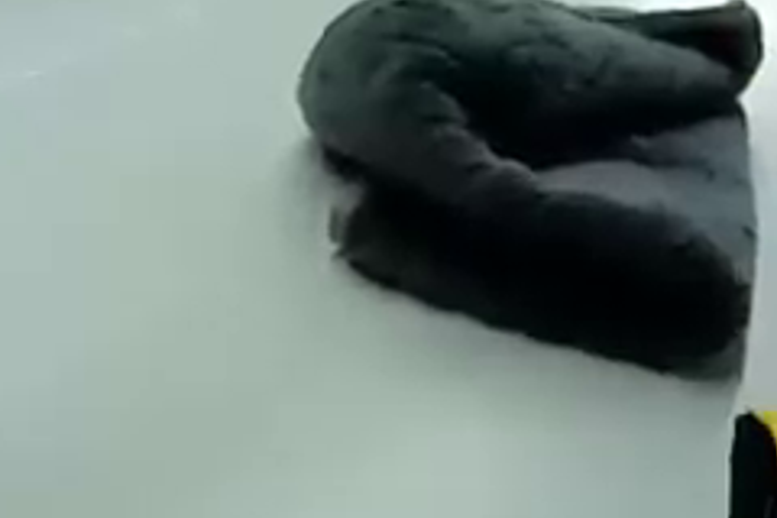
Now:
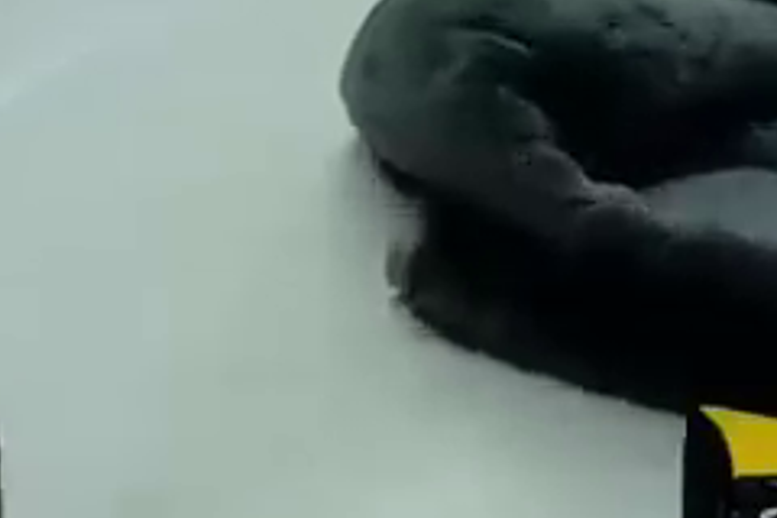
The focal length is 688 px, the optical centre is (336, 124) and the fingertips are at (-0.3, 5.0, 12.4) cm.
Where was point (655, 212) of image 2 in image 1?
[539, 181]
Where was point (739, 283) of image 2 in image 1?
[603, 242]
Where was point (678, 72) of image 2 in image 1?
[565, 83]
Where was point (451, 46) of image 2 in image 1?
[388, 53]
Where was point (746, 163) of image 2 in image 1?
[623, 157]
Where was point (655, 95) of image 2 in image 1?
[546, 100]
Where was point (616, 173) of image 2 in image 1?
[516, 153]
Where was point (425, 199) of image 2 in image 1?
[363, 179]
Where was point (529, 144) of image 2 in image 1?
[442, 124]
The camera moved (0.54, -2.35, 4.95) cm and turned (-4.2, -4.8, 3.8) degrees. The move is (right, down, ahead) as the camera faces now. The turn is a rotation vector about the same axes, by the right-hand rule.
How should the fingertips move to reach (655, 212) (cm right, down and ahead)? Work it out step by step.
In image 1: (539, 181)
Lens distortion: large, but it mostly cancels out here
Corrected for the turn = (539, 181) rotated by (4.2, 4.8, -3.8) degrees = (605, 115)
Disparity in y = 115 - 212 = -97 px
Pixels from centre = 115 - 124 = -9 px
Depth = (focal length · move down - pixels from centre · move ahead) / disparity = (688 · (-2.35) - (-9) · 4.95) / (-97) = (-1616.8 - (-44.55)) / (-97) = -1572.25 / (-97) = 16.2 cm
Right of the camera ≈ 8.1 cm
Down from the camera ≈ 2.3 cm
From the fingertips = (right, down, depth) - fingertips = (8.1, 2.3, 16.2) - (-0.3, 5.0, 12.4) = (8.4, -2.7, 3.8) cm
Is that point where the fingertips would close? no
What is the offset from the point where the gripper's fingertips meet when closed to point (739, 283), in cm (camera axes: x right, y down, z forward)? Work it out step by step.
In image 1: (603, 242)
Lens distortion: too large to triangulate
Depth by eye ≈ 13.9 cm
Right of the camera ≈ 9.5 cm
Down from the camera ≈ 3.8 cm
From the fingertips = (right, down, depth) - fingertips = (9.5, 3.8, 13.9) - (-0.3, 5.0, 12.4) = (9.8, -1.2, 1.5) cm
Is that point where the fingertips would close? no
